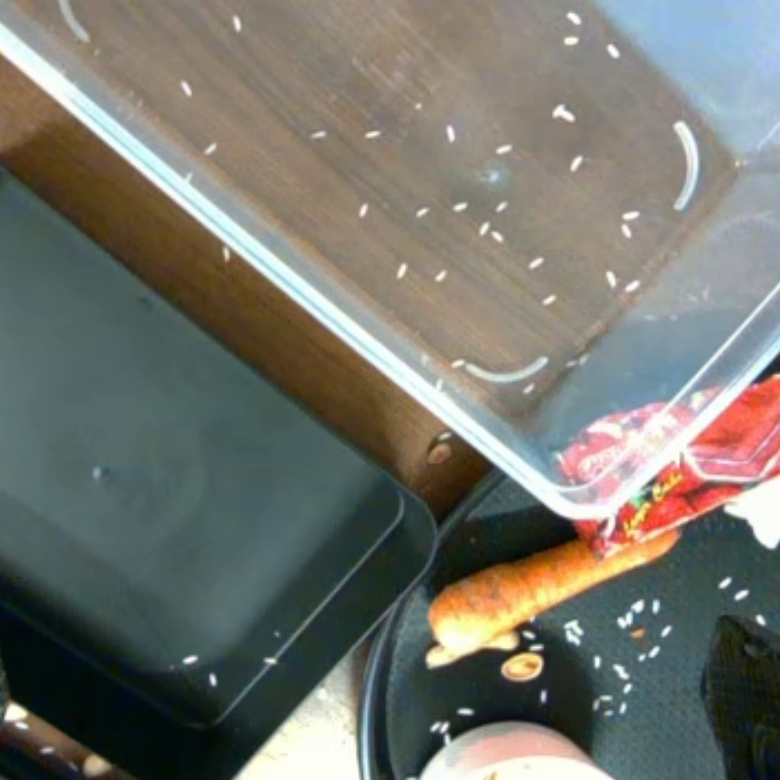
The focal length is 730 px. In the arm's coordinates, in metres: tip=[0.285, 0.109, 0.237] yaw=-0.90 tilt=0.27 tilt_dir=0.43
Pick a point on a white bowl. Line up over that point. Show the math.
White bowl: pixel (524, 749)
Going straight down, the gripper lands at: (323, 373)
Offset right in the picture ≈ 0.097 m
Offset up in the picture ≈ -0.180 m
Picture right, in the arm's axes = (cos(yaw), sin(yaw)) = (cos(-0.90), sin(-0.90)) = (0.622, -0.783)
Picture up, in the arm's axes = (-sin(yaw), cos(yaw)) = (0.783, 0.622)
Move = offset right × picture right + offset up × picture up = 0.097 × (0.622, -0.783) + (-0.180) × (0.783, 0.622) = (-0.081, -0.188) m
Target = tip + move = (0.285, 0.109) + (-0.081, -0.188) = (0.204, -0.079) m
Distance to move = √((-0.081)² + (-0.188)²) = 0.205 m
Lined up to begin with (within 0.02 m)? 0.205 ≥ 0.02, so no
